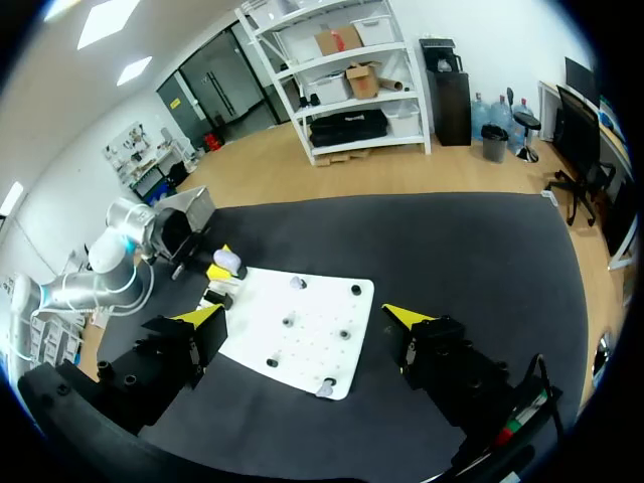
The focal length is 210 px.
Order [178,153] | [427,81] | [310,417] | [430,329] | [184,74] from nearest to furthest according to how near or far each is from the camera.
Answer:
[430,329] < [310,417] < [427,81] < [184,74] < [178,153]

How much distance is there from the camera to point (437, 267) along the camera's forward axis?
9.82 inches

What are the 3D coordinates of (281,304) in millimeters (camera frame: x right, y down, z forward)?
(-41, 102, 297)

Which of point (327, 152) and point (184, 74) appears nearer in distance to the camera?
point (327, 152)

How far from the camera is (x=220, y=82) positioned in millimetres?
3155

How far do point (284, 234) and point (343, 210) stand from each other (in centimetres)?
12.1

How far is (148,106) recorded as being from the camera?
3264 mm

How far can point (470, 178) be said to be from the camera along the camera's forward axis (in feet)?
4.086

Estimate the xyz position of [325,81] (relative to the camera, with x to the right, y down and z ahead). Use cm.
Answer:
(12.4, -120.6, 135.5)

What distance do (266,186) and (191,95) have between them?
3.571 m

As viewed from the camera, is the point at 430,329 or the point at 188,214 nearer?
the point at 430,329

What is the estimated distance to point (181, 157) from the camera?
411.6cm

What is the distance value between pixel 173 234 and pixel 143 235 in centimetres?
7.6

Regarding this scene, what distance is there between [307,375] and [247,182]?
97.46 inches

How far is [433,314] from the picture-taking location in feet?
0.698

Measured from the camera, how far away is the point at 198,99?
3.495 meters

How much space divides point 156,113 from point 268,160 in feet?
12.476

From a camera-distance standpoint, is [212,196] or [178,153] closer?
[212,196]

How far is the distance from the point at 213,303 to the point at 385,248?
0.292 meters

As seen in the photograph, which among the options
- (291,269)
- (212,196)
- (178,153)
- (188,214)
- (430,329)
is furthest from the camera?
(178,153)

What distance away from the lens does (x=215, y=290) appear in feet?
1.193

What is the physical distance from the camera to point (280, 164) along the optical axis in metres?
2.414

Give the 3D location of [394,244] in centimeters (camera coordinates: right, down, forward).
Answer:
(12.7, 1.4, 30.0)
